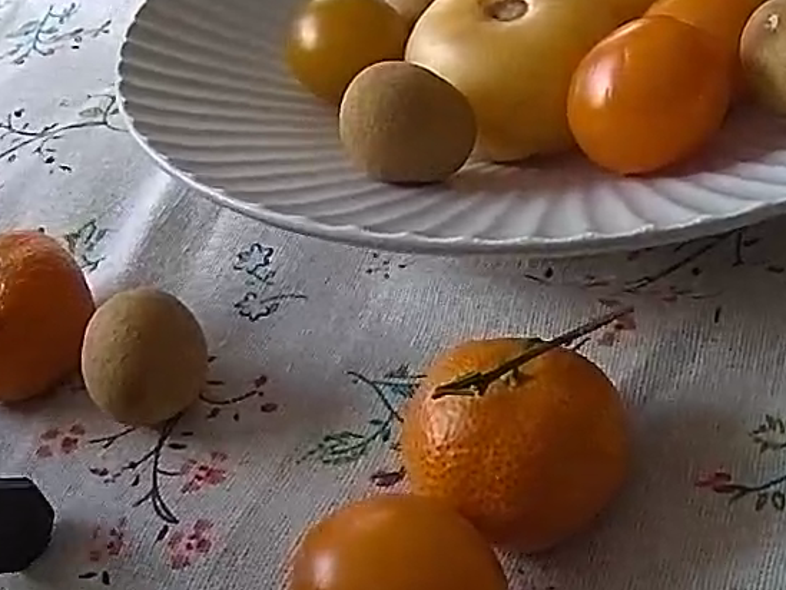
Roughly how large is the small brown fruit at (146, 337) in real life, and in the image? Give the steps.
Real size ≈ 2.8 cm
Edge pixels: (146, 285), (146, 427)
Apparent size = 427 − 285 = 142 px
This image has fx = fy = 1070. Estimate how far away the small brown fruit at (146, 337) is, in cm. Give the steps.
Distance = focal length × real size ÷ apparent size = 1070 × 2.8 ÷ 142 = 21.1 cm
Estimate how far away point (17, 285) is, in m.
0.200
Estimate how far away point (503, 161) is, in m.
0.236
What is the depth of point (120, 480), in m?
0.195
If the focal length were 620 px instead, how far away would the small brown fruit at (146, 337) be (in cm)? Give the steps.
Distance = focal length × real size ÷ apparent size = 620 × 2.8 ÷ 142 = 12.2 cm
